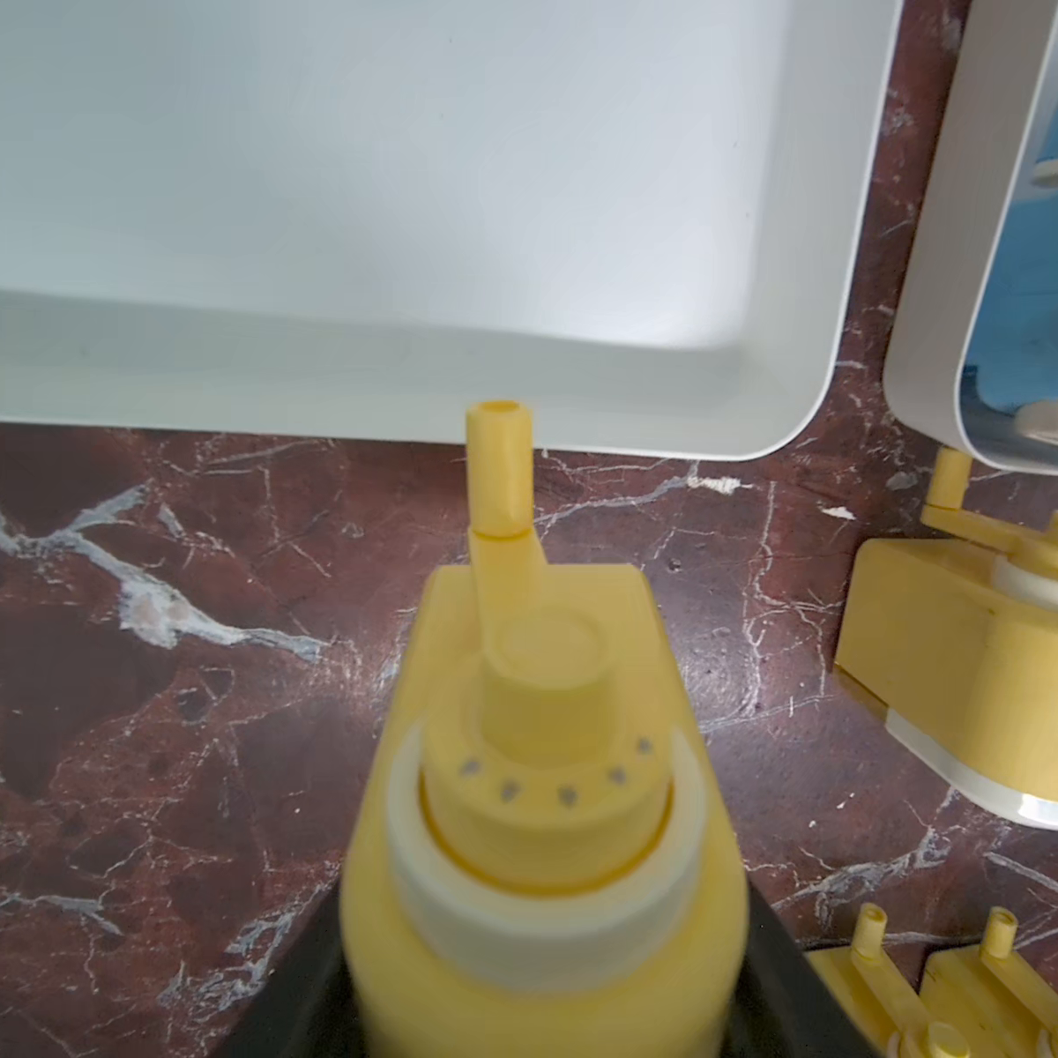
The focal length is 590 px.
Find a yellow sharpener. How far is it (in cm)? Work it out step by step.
Position in the image: (1002, 641)
Opposite edges: (941, 775), (1057, 512)
Span in pixels = sqrt((1057 - 941)**2 + (775 - 512)**2) = 287 px
Real span ~ 8.4 cm
Distance = focal length * real span / span in pixels = 590 * 8.4 / 287 = 17.3 cm
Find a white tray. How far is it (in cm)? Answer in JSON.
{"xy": [339, 218], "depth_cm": 17.5}
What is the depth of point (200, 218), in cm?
17.0
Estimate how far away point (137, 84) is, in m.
0.159
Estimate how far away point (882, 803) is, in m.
0.274
